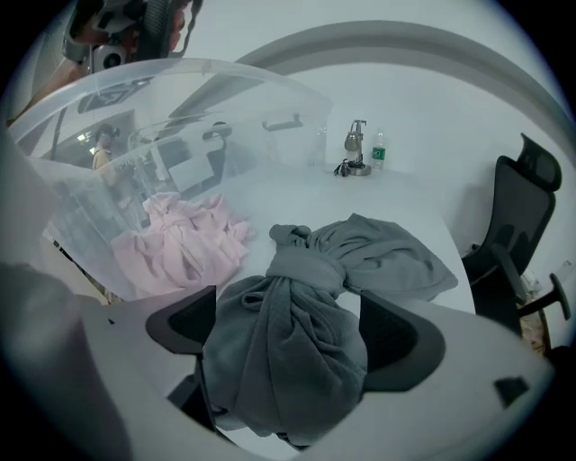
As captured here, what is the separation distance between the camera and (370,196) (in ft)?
1.314

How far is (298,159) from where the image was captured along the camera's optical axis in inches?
27.74

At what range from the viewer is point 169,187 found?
1.279 ft

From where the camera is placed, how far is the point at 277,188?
21.00 inches

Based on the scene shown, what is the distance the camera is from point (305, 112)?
38.5cm

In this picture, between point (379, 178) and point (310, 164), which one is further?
point (310, 164)

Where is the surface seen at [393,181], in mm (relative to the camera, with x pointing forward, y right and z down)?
(481, 473, -198)

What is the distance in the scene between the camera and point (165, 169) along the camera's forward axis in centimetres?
35.5

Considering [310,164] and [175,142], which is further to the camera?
[310,164]

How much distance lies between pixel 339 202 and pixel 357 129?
1.195 feet

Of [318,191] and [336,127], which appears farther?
[336,127]

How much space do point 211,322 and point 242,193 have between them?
53.2 cm

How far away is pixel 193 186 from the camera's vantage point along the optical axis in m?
0.475

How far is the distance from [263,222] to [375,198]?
361 millimetres

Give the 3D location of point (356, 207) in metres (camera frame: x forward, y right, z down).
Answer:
(0.359, 0.206, -0.056)

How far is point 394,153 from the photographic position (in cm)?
53.9

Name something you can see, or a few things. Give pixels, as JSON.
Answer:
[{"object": "basket wall", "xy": [135, 118]}, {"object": "pink garment", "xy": [179, 248]}, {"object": "grey garment", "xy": [296, 323]}]

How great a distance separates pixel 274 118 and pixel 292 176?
270 millimetres
